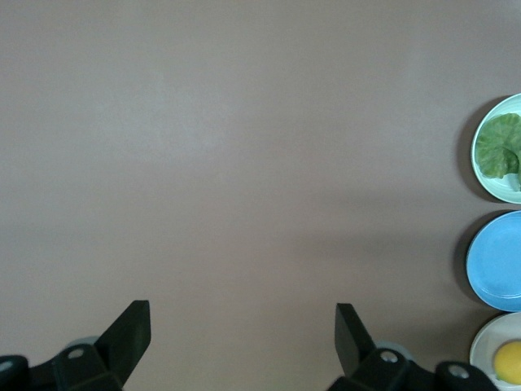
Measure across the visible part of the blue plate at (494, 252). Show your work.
True size ≈ 16.8 cm
Edge pixels: (493, 220), (493, 306)
Apparent size = 306 - 220 = 86 px
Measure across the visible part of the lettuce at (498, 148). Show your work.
True size ≈ 11.2 cm
Edge pixels: (498, 116), (498, 177)
Apparent size = 177 - 116 = 61 px
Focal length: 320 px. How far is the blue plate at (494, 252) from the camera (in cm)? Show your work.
Distance from the camera = focal length × true size / apparent size = 320 × 16.8 / 86 = 62.5 cm
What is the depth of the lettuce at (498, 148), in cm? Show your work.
Distance from the camera = focal length × true size / apparent size = 320 × 11.2 / 61 = 58.8 cm
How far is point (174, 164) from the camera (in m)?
0.601
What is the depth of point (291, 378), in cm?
65.5
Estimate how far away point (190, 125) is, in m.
0.590
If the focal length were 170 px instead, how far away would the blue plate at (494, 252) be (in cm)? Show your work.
Distance from the camera = focal length × true size / apparent size = 170 × 16.8 / 86 = 33.2 cm
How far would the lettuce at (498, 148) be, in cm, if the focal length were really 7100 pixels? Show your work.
Distance from the camera = focal length × true size / apparent size = 7100 × 11.2 / 61 = 1303.6 cm
